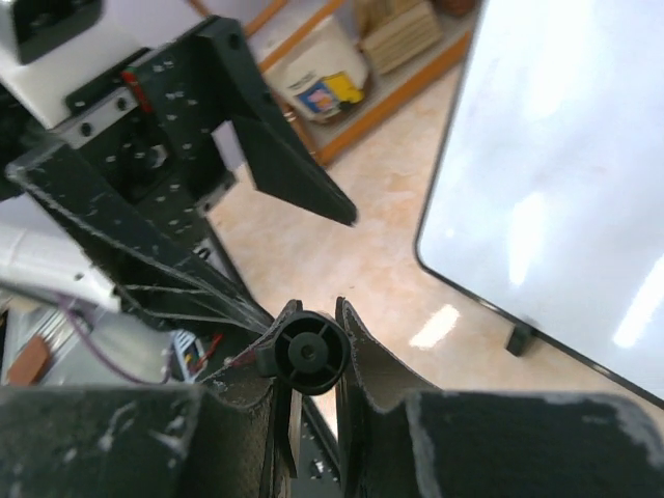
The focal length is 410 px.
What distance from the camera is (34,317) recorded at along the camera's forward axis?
0.946 m

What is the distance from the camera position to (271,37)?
546 millimetres

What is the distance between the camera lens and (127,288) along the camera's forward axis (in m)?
0.198

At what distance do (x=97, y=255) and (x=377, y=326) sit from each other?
0.308m

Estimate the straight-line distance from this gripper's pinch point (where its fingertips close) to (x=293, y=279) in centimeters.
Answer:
39.1

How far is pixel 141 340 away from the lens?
66.4cm

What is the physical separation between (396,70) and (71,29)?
500 millimetres

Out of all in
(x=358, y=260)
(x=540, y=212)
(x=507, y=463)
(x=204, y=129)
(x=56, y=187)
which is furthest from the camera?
(x=358, y=260)

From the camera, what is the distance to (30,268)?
0.423m

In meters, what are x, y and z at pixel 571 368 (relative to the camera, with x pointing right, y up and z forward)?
(0.189, -0.092, 0.318)

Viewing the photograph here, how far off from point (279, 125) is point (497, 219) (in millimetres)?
212

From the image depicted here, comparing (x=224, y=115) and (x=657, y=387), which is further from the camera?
(x=657, y=387)

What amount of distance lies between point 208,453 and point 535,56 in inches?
14.00

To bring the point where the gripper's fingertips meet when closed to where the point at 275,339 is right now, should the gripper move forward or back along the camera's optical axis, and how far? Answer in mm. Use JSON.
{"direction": "back", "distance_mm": 59}

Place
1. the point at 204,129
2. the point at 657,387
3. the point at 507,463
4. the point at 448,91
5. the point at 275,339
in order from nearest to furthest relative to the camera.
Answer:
the point at 507,463 → the point at 275,339 → the point at 204,129 → the point at 657,387 → the point at 448,91

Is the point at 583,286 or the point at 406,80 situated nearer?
the point at 583,286

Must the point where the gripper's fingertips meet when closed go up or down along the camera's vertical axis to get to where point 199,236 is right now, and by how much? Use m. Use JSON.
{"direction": "up", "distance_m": 0.030}

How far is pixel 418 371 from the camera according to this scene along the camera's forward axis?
386 mm

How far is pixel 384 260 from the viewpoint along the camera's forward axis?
46.7 centimetres

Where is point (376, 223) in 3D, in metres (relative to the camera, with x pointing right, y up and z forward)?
(0.054, 0.035, 0.500)

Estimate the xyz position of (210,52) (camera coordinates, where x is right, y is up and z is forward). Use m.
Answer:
(-0.059, 0.096, 0.194)

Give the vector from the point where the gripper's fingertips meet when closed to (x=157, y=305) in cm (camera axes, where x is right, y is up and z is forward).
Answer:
(-8.7, -0.7, 6.2)

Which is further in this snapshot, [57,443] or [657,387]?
[657,387]

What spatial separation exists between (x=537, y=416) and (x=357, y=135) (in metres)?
0.572

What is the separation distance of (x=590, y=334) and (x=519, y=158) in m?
0.143

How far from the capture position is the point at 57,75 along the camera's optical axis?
0.162m

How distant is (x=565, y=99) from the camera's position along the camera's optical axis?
0.291m
